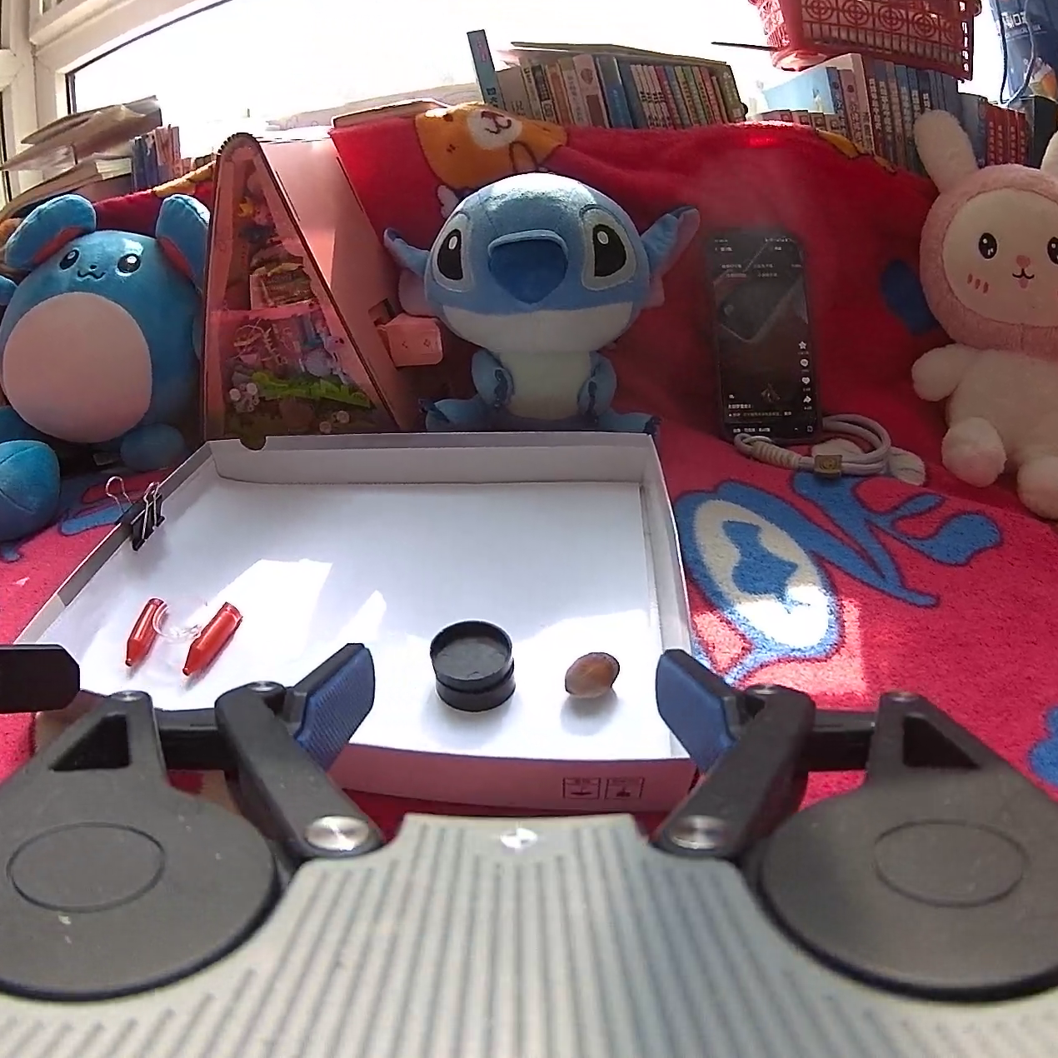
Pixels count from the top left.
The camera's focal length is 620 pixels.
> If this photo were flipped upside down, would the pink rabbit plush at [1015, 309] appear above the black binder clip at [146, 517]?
no
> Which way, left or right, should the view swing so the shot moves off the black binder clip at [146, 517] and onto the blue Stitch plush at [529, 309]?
right
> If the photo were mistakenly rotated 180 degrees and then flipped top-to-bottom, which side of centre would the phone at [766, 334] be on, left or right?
left
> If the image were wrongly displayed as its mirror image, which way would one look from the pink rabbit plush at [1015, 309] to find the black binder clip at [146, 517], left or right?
right
